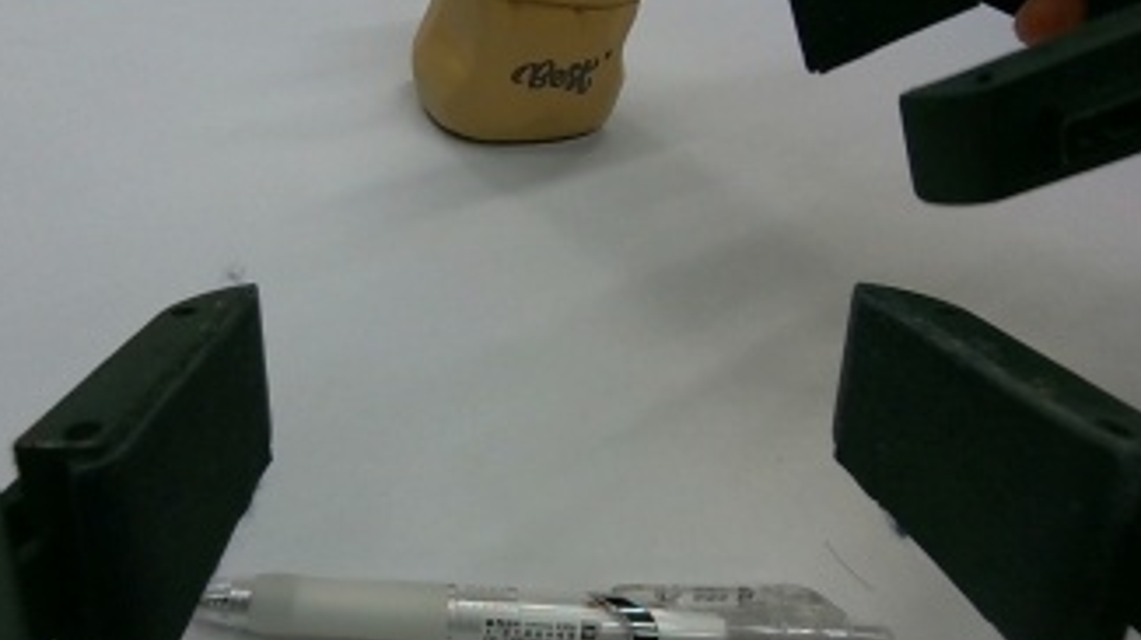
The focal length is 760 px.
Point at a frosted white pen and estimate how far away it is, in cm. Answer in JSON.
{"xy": [775, 624], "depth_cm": 16.0}
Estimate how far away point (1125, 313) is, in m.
0.279
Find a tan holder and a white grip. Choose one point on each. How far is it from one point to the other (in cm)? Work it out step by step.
Tan holder: at (526, 22), depth ≈ 26.1 cm
White grip: at (337, 610), depth ≈ 15.0 cm
Offset in the image plane ≈ 15.9 cm
Depth offset = 26.1 - 15.0 = 11.1 cm
Distance = √(offset in the image plane² + depth offset²) = √(15.9² + 11.1²) = 19.4 cm
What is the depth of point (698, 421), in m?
0.209
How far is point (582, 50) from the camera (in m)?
0.274
